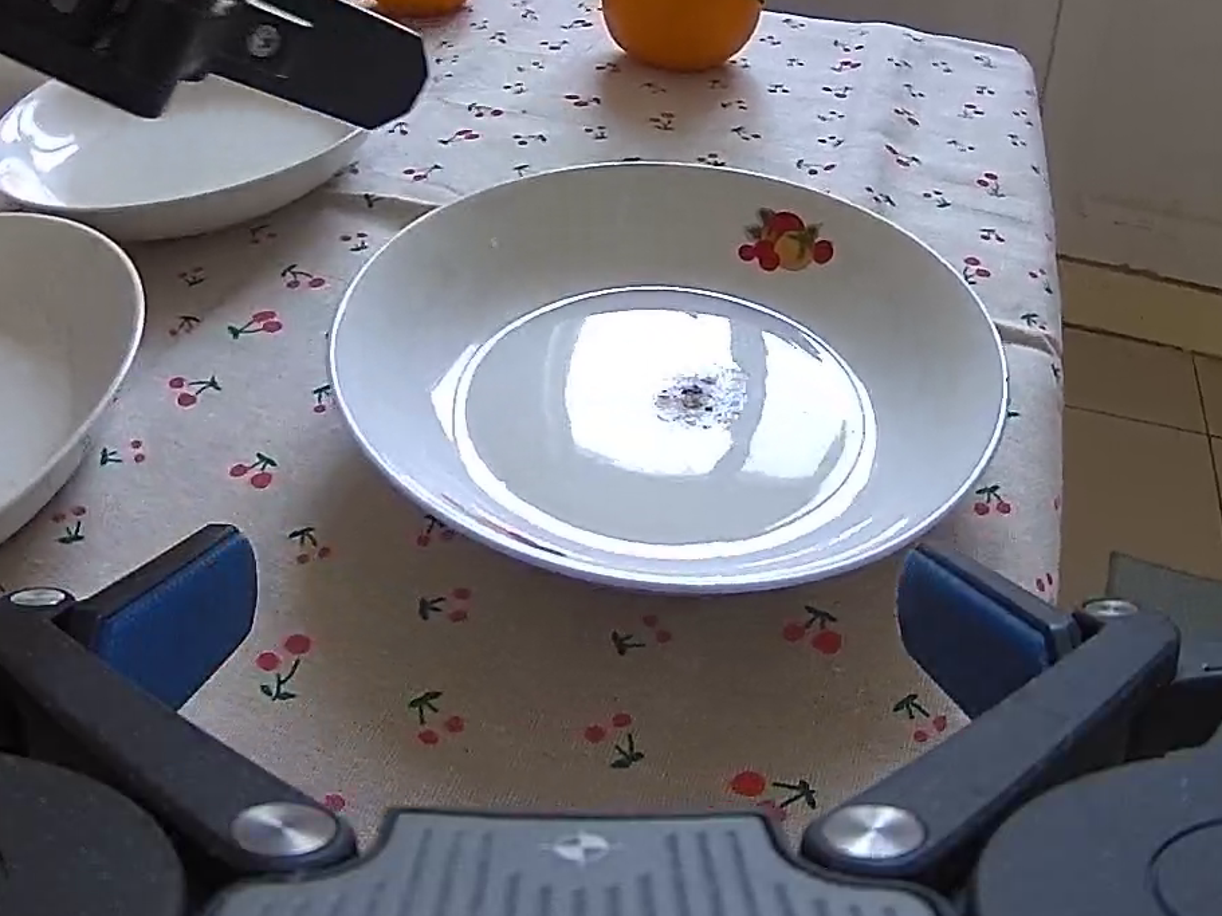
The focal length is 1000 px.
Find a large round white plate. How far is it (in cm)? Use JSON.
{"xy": [625, 373], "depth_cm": 29.2}
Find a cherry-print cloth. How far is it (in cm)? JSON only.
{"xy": [409, 664], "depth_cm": 21.4}
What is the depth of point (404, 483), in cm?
21.0
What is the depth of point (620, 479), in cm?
25.7
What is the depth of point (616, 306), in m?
0.323
